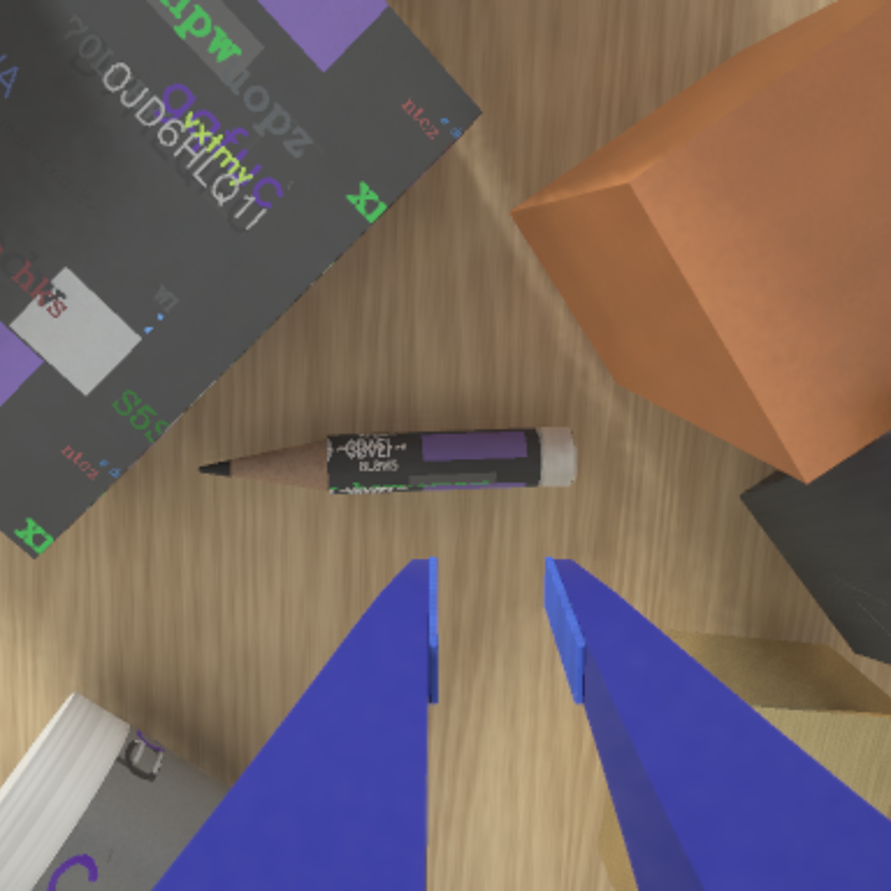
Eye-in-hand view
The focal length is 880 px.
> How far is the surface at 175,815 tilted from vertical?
21 degrees
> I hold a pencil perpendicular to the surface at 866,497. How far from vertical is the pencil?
90 degrees
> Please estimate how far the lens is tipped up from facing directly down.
14 degrees
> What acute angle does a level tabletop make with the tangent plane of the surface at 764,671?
90 degrees
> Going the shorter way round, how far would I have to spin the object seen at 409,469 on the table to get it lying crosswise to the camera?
1 degree
